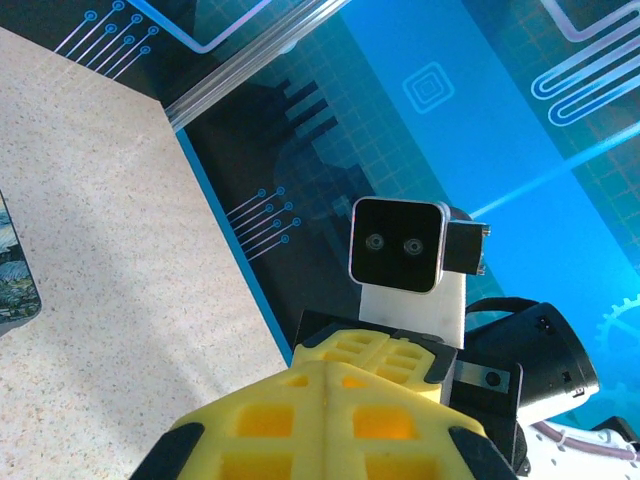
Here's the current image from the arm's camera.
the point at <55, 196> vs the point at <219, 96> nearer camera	the point at <55, 196>
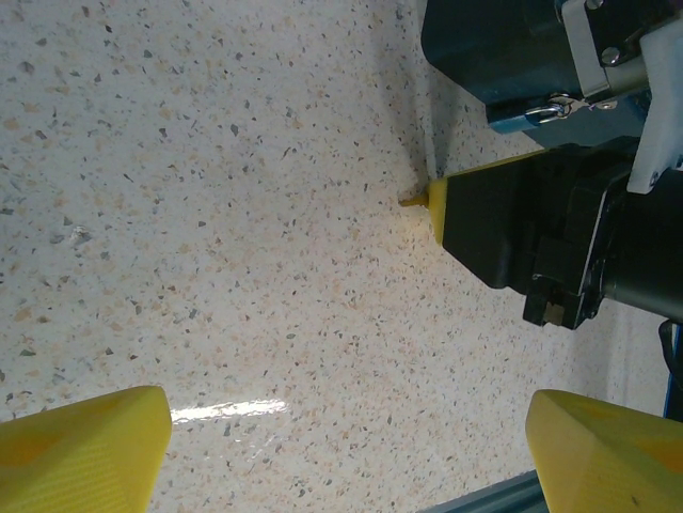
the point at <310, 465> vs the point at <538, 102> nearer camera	the point at <310, 465>
